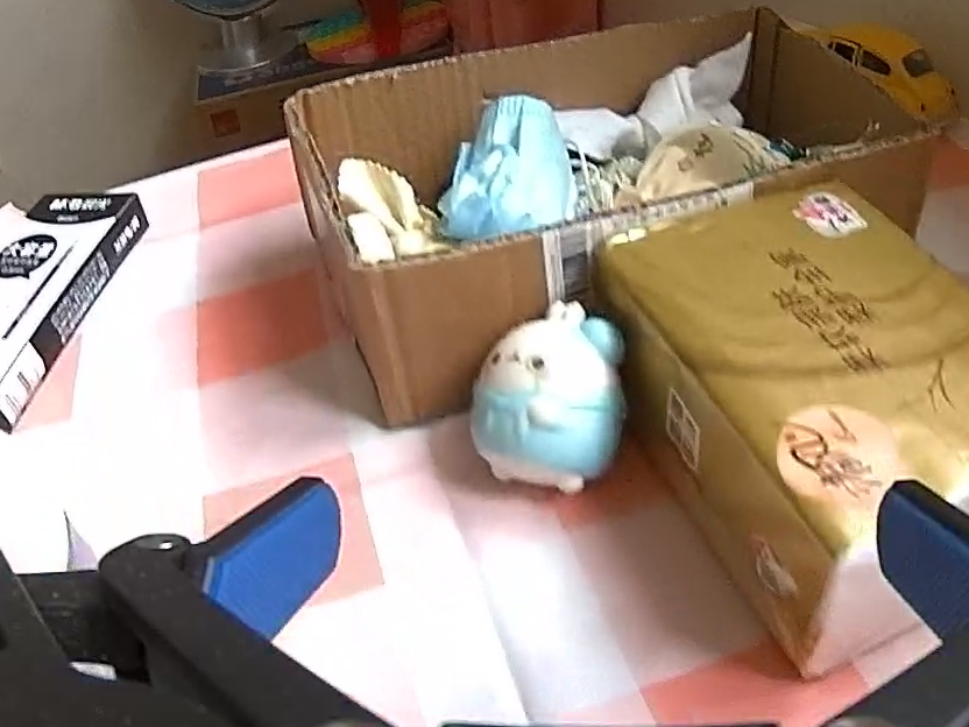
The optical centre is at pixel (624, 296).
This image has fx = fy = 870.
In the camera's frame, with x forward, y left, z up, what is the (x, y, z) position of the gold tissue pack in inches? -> (8.5, -2.3, -0.9)
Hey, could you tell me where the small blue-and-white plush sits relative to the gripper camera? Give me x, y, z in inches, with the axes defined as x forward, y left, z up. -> (9.4, 0.7, -1.3)
